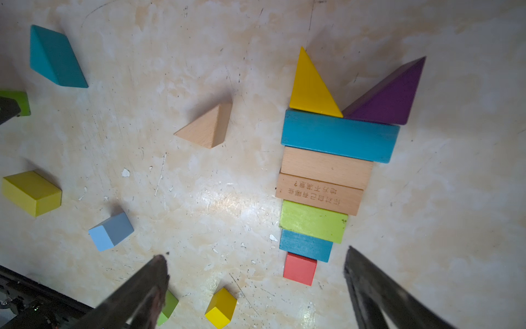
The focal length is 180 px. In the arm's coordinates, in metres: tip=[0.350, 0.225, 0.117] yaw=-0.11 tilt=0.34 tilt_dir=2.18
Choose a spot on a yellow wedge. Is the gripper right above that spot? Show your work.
Yellow wedge: pixel (311, 88)
Going straight down, the gripper lands at: (279, 195)
Error right in the image: about 0.024 m
Error up in the image: about 0.089 m
Image right, in the arm's axes = (cos(yaw), sin(yaw)) = (cos(-0.11), sin(-0.11)) = (0.994, -0.110)
Image up, in the arm's axes = (-sin(yaw), cos(yaw)) = (0.110, 0.994)
Move = error right * image right + error up * image up = 0.024 * (0.994, -0.110) + 0.089 * (0.110, 0.994) = (0.034, 0.086) m
New position = tip + move = (0.350, 0.225) + (0.034, 0.086) = (0.384, 0.311) m
Length of the move = sqrt(0.034^2 + 0.086^2) = 0.092 m
Lined up (within 0.02 m)? 0.092 >= 0.02, so no
